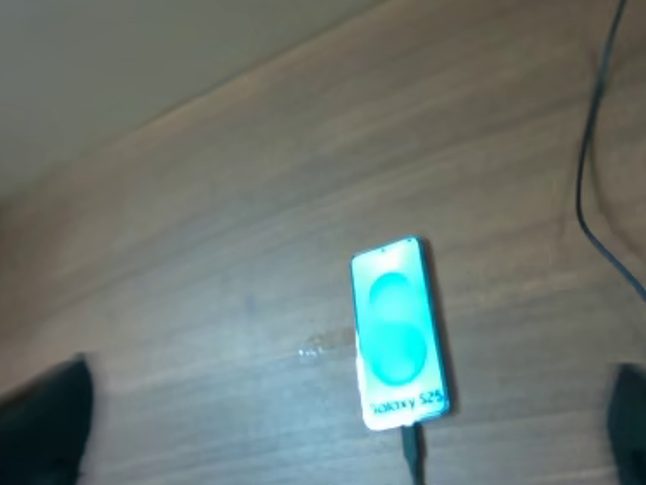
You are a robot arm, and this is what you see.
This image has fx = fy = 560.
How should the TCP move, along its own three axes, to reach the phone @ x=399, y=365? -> 3.7 cm right, 23.6 cm down, 26.6 cm forward
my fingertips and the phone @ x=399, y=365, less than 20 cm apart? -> no
